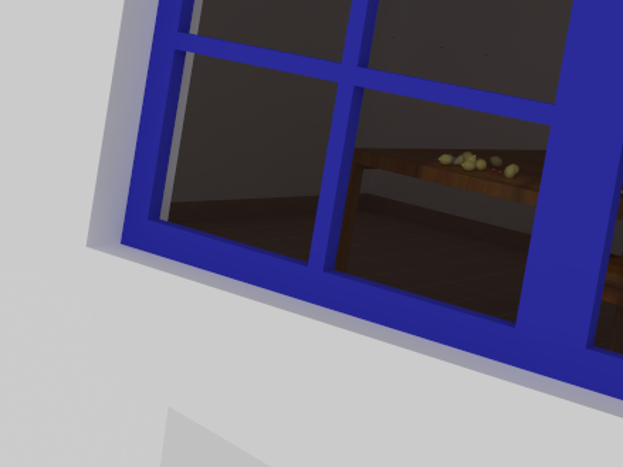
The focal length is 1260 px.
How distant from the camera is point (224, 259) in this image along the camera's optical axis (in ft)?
7.16

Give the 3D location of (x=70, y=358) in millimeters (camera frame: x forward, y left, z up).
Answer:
(2284, 417, -214)

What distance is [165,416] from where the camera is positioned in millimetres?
2163

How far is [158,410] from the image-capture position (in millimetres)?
2171

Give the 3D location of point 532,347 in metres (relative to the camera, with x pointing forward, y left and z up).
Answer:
(1.86, -0.33, -0.17)

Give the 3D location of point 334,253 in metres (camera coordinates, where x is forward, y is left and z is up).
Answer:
(2.08, -0.04, -0.03)

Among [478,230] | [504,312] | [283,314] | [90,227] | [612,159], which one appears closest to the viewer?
[612,159]

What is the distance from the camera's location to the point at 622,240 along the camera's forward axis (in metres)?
7.10

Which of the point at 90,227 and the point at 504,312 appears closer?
the point at 90,227

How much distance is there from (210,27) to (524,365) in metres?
4.86

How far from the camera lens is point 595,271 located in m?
1.79

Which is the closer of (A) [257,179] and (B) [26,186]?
(B) [26,186]

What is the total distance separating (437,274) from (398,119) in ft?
6.19

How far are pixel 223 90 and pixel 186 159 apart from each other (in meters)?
0.43

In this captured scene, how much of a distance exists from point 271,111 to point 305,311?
512 centimetres

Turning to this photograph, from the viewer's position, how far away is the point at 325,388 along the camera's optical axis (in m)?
1.97

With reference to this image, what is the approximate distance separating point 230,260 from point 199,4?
498mm

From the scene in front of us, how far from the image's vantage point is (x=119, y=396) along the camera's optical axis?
2220 mm

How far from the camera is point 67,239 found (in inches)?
89.6

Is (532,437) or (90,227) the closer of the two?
(532,437)

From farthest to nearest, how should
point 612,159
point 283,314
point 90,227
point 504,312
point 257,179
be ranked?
point 257,179 > point 504,312 > point 90,227 > point 283,314 > point 612,159

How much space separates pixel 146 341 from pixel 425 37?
5.86 meters

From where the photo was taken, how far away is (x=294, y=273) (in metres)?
2.10
